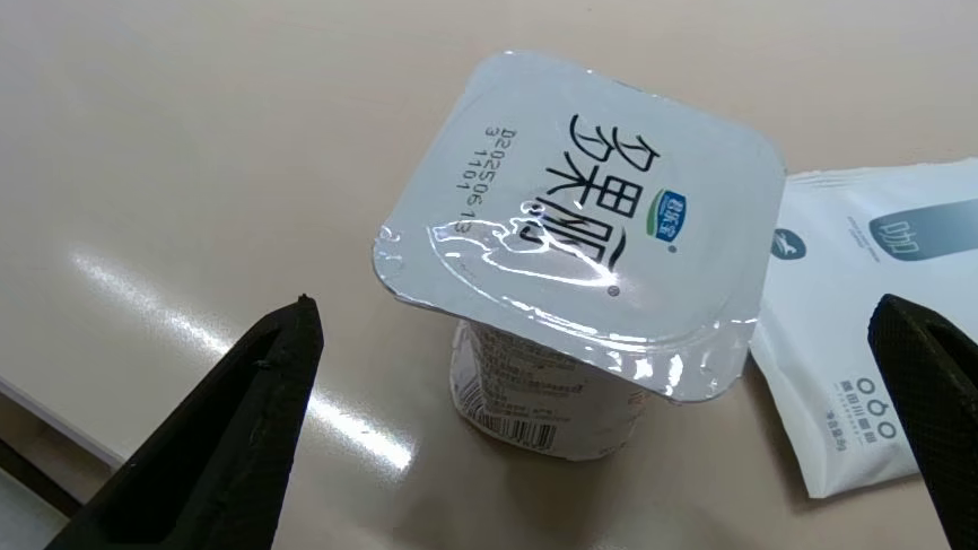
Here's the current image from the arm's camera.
the cup at (582, 220) measured width (cm): 6.2
the cup at (582, 220) depth (cm): 12.0
